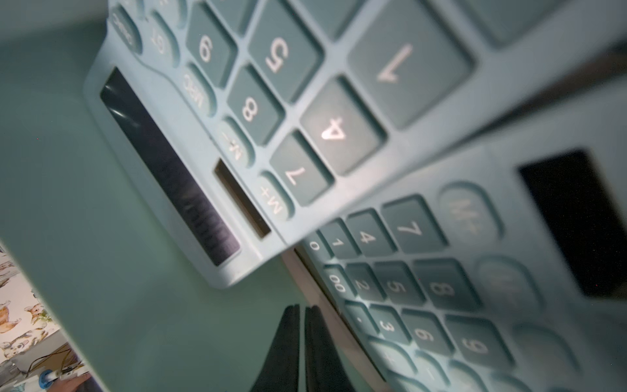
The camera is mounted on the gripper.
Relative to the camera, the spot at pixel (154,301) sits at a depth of 102 millimeters.
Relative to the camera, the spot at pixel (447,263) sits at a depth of 65 millimeters.
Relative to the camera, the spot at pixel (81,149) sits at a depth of 102 millimeters.
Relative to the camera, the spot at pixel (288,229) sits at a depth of 79 millimeters.
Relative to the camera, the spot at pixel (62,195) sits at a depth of 93 millimeters.
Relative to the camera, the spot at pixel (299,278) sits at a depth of 149 millimeters.
